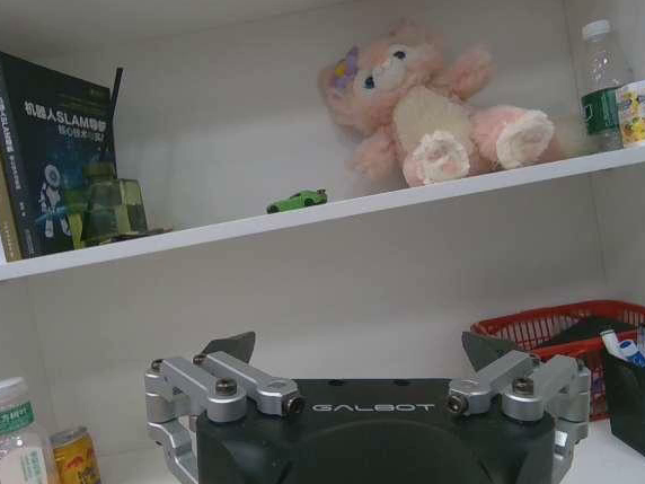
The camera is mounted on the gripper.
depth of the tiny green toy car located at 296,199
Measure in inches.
22.7 inches
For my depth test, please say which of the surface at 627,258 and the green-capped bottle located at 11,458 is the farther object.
The surface at 627,258
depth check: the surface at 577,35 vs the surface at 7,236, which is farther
The surface at 577,35
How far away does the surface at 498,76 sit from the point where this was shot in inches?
28.0 inches
